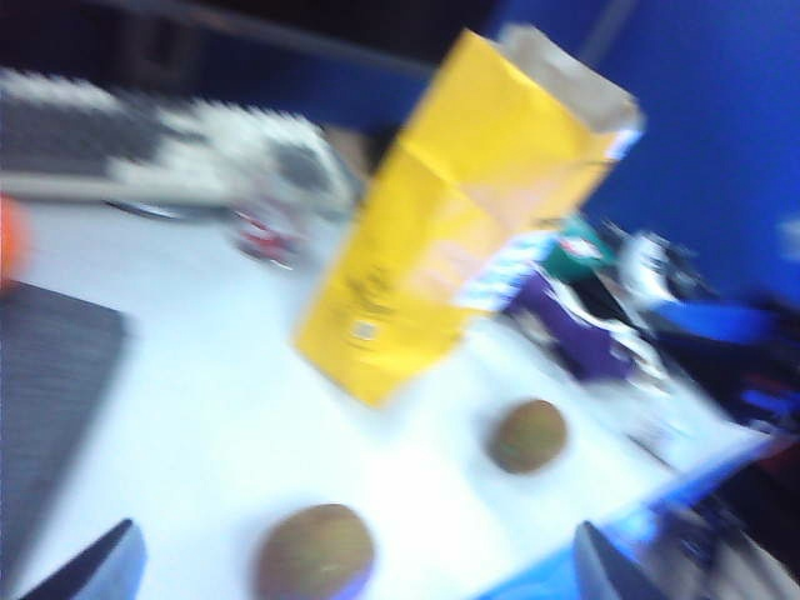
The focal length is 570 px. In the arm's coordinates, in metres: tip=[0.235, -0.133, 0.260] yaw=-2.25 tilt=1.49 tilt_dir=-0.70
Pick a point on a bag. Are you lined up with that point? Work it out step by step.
Bag: pixel (463, 213)
Where the gripper would land, going straight down: below the image
Error right in the image ~ 0.059 m
Error up in the image ~ 0.269 m
Image right, in the arm's axes = (cos(yaw), sin(yaw)) = (cos(-2.25), sin(-2.25)) = (-0.628, -0.778)
Image up, in the arm's axes = (-sin(yaw), cos(yaw)) = (0.778, -0.628)
Move = error right * image right + error up * image up = 0.059 * (-0.628, -0.778) + 0.269 * (0.778, -0.628) = (0.172, -0.215) m
Target = tip + move = (0.235, -0.133) + (0.172, -0.215) = (0.407, -0.348) m
Distance to move = sqrt(0.172**2 + (-0.215)**2) = 0.275 m
Lined up (within 0.02 m)? 0.275 >= 0.02, so no
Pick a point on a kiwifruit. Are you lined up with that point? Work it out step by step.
Kiwifruit: pixel (525, 435)
Where the gripper would land, going straight down: below the image
Error right in the image ~ 0.181 m
Error up in the image ~ 0.260 m
Image right, in the arm's axes = (cos(yaw), sin(yaw)) = (cos(-2.25), sin(-2.25)) = (-0.628, -0.778)
Image up, in the arm's axes = (-sin(yaw), cos(yaw)) = (0.778, -0.628)
Move = error right * image right + error up * image up = 0.181 * (-0.628, -0.778) + 0.260 * (0.778, -0.628) = (0.089, -0.304) m
Target = tip + move = (0.235, -0.133) + (0.089, -0.304) = (0.324, -0.437) m
Distance to move = sqrt(0.089**2 + (-0.304)**2) = 0.317 m
Lined up (within 0.02 m)? 0.317 >= 0.02, so no
